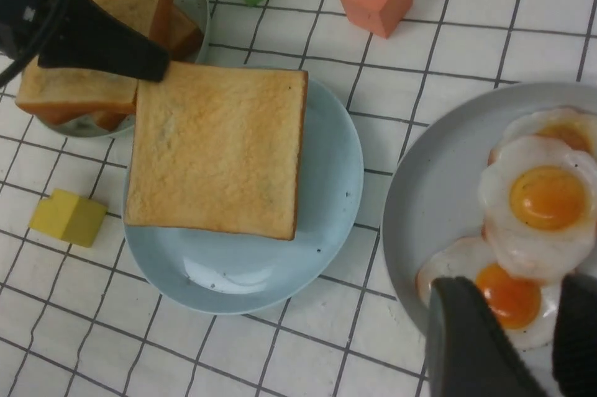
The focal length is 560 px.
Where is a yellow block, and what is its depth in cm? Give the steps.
Location: (68, 216)
Endpoints: (59, 239), (76, 194)
Size in pixels = sqrt((76 - 59)^2 + (239 - 194)^2) = 48 px
Physical size: about 3.6 cm
Distance = focal length * physical size / size in pixels = 560 * 3.6 / 48 = 42.0 cm
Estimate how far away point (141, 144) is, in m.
0.395
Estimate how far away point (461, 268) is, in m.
0.343
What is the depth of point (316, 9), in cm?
45.3
